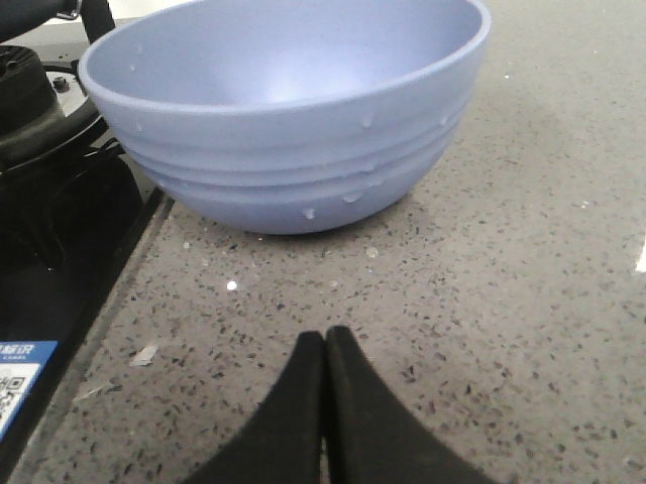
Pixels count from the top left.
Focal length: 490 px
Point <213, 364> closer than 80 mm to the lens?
nope
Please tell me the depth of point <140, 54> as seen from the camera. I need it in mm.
215 mm
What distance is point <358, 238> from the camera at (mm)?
201 mm
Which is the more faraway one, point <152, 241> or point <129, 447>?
point <152, 241>
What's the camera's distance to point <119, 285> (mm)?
190 mm
